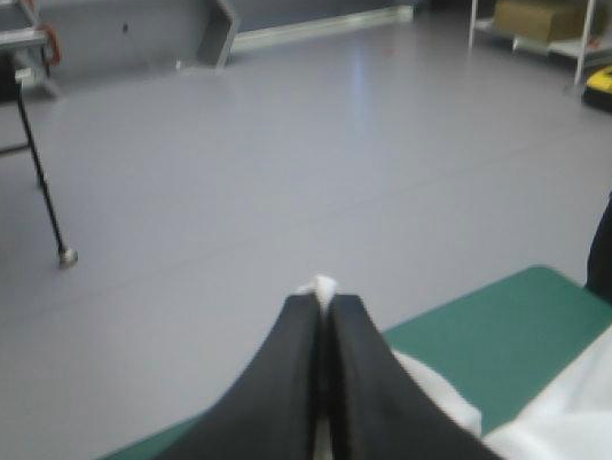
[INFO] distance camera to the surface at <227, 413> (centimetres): 7.7
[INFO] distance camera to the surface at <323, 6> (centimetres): 573.4
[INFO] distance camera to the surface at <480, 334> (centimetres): 88.3
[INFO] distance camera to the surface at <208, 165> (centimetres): 338.3
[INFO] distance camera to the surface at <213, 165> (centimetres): 337.6
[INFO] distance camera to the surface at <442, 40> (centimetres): 543.7
